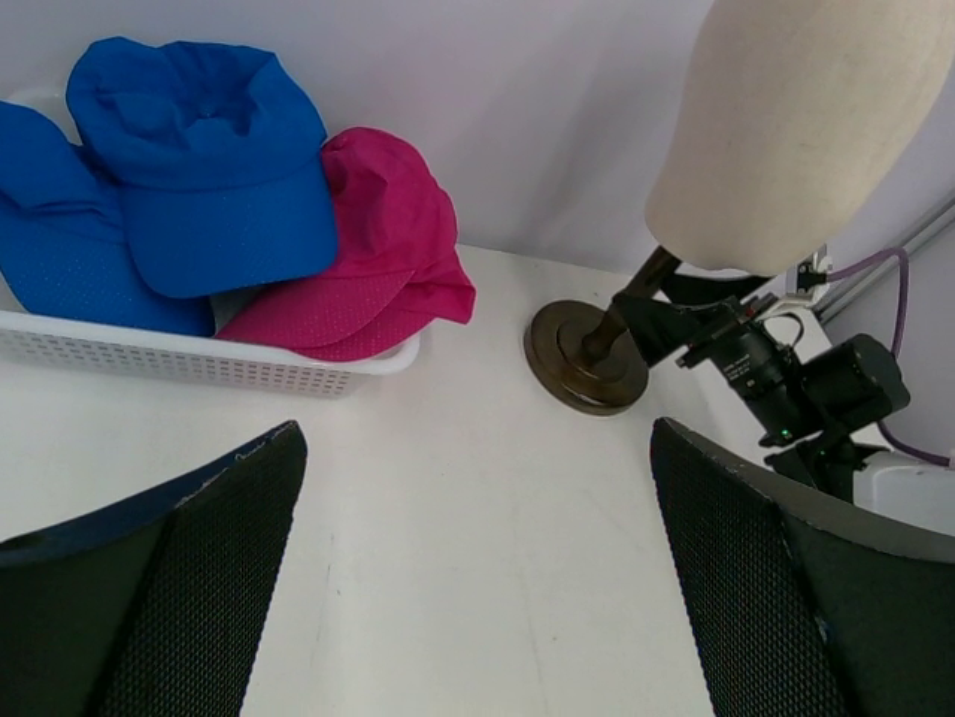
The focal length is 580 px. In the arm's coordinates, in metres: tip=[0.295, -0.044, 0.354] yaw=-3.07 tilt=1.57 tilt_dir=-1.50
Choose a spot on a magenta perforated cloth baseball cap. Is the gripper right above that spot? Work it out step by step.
Magenta perforated cloth baseball cap: pixel (396, 277)
Going straight down, the gripper lands at: (313, 690)
Gap right in the image ≈ 0.001 m
Gap up in the image ≈ 0.276 m
Image right, in the arm's axes = (cos(yaw), sin(yaw)) = (cos(-3.07), sin(-3.07)) = (-0.997, -0.072)
Image up, in the arm's axes = (-sin(yaw), cos(yaw)) = (0.072, -0.997)
Move = gap right × image right + gap up × image up = 0.001 × (-0.997, -0.072) + 0.276 × (0.072, -0.997) = (0.019, -0.275) m
Goal = tip + move = (0.295, -0.044) + (0.019, -0.275) = (0.314, -0.319) m
Distance to move = √(0.019² + (-0.275)²) = 0.276 m
Lined up (within 0.02 m)? 0.276 ≥ 0.02, so no
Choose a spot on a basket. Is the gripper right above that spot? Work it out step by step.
Basket: pixel (32, 339)
Going straight down, the gripper lands at: (313, 690)
Gap right in the image ≈ -0.245 m
Gap up in the image ≈ 0.199 m
Image right, in the arm's axes = (cos(yaw), sin(yaw)) = (cos(-3.07), sin(-3.07)) = (-0.997, -0.072)
Image up, in the arm's axes = (-sin(yaw), cos(yaw)) = (0.072, -0.997)
Move = gap right × image right + gap up × image up = -0.245 × (-0.997, -0.072) + 0.199 × (0.072, -0.997) = (0.259, -0.181) m
Goal = tip + move = (0.295, -0.044) + (0.259, -0.181) = (0.554, -0.225) m
Distance to move = √(0.259² + (-0.181)²) = 0.316 m
Lined up (within 0.02 m)? 0.316 ≥ 0.02, so no
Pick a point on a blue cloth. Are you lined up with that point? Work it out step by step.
Blue cloth: pixel (211, 138)
Going straight down, the gripper lands at: (313, 690)
Gap right in the image ≈ -0.158 m
Gap up in the image ≈ 0.329 m
Image right, in the arm's axes = (cos(yaw), sin(yaw)) = (cos(-3.07), sin(-3.07)) = (-0.997, -0.072)
Image up, in the arm's axes = (-sin(yaw), cos(yaw)) = (0.072, -0.997)
Move = gap right × image right + gap up × image up = -0.158 × (-0.997, -0.072) + 0.329 × (0.072, -0.997) = (0.181, -0.317) m
Goal = tip + move = (0.295, -0.044) + (0.181, -0.317) = (0.476, -0.361) m
Distance to move = √(0.181² + (-0.317)²) = 0.365 m
Lined up (within 0.02 m)? 0.365 ≥ 0.02, so no
